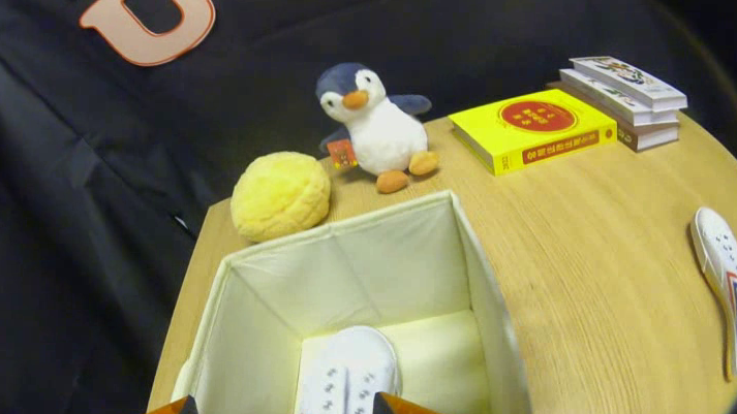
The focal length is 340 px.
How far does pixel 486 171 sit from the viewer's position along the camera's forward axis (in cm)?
51.1

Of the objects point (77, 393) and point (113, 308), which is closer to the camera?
point (77, 393)

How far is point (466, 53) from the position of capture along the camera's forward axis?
2.195 feet

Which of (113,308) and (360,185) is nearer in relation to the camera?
(360,185)

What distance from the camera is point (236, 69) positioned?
67.5 centimetres

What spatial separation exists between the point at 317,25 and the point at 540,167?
522mm

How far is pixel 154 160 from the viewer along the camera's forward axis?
31.93 inches

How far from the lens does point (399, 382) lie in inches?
10.69

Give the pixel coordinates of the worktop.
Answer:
(603, 294)

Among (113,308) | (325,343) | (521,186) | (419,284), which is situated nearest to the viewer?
(419,284)

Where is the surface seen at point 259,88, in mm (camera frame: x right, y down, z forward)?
(-228, -324, 716)

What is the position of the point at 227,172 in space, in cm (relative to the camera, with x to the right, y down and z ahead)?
(-38.1, -11.9, 88.3)

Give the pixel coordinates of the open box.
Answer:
[484, 278]

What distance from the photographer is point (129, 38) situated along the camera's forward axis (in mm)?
554

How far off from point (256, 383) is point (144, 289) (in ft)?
2.548

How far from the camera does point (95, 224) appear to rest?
0.678 meters

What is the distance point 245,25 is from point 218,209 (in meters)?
0.492

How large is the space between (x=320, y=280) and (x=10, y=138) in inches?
35.20

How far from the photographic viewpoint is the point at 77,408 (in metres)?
0.431
